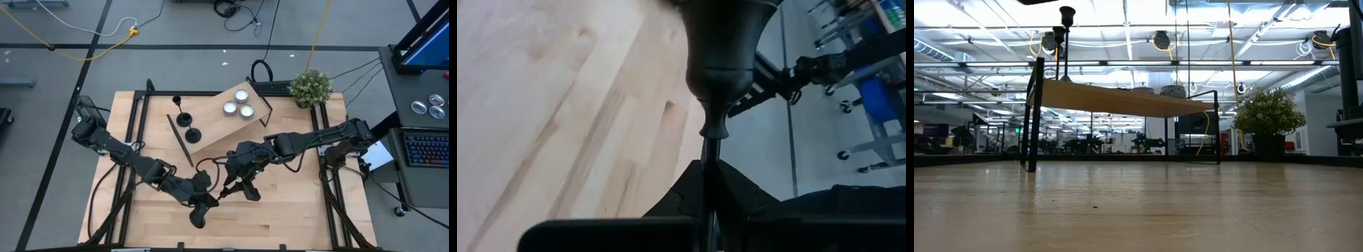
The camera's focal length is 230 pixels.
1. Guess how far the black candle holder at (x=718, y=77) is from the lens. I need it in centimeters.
7.7
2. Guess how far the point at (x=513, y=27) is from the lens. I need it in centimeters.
28.7
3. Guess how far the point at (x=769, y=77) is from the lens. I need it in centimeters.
63.6
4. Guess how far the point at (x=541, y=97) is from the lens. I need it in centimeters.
27.6
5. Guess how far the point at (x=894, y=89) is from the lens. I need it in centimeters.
313.6
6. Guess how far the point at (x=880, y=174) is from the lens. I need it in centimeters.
363.3
